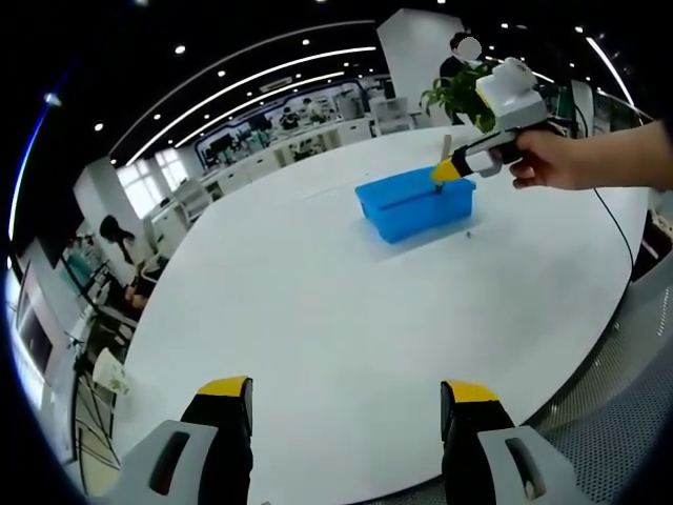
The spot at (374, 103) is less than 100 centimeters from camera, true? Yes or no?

No.

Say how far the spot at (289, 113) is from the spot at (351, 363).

Approximately 5767 millimeters.

